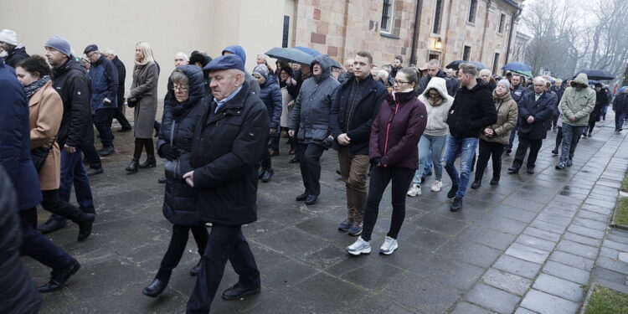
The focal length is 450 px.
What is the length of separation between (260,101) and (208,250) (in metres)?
1.05

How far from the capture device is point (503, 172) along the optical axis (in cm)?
898

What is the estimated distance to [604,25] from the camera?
52875 millimetres

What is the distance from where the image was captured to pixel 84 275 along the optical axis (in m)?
3.72

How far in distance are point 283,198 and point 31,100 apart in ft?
10.9

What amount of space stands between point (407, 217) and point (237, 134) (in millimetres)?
3490

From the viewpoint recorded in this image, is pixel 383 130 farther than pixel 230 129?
Yes

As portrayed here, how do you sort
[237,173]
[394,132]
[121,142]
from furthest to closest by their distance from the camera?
[121,142], [394,132], [237,173]

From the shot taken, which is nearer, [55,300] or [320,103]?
[55,300]

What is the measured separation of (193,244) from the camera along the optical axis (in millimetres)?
4484

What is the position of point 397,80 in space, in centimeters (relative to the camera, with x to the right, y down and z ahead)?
(79, -73, 429)

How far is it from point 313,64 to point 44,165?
3.24m

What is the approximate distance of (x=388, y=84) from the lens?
10.1m

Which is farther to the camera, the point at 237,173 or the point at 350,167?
the point at 350,167

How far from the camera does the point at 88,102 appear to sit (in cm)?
462

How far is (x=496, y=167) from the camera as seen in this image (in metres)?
7.84

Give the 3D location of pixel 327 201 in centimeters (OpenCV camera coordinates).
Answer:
(19, 62, 625)

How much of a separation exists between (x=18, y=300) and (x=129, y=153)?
22.1 ft

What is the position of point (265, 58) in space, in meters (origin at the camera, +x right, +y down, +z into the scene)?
(-1.03, -2.08, 9.47)

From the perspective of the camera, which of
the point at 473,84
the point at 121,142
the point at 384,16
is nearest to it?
the point at 473,84

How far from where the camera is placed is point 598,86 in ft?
54.5

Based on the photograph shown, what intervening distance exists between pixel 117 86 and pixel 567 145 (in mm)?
9178

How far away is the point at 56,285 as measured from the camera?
340 cm
